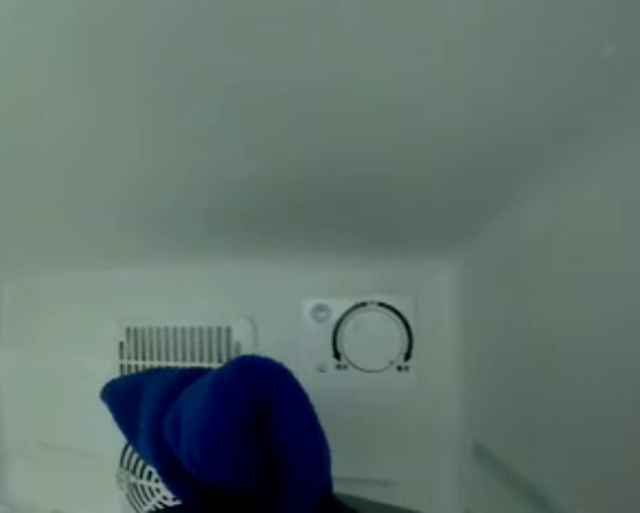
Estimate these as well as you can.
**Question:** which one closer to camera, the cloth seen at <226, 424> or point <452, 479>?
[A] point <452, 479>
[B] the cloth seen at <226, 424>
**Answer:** B

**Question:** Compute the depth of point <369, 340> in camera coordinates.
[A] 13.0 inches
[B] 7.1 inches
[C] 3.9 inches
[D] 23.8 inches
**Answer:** B

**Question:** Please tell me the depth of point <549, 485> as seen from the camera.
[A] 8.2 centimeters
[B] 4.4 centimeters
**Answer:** A

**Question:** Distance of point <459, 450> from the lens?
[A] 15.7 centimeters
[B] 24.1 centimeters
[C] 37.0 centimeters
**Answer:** A

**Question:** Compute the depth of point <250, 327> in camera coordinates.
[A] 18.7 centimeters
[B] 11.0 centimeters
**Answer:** A

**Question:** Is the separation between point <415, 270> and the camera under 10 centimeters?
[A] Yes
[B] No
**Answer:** B

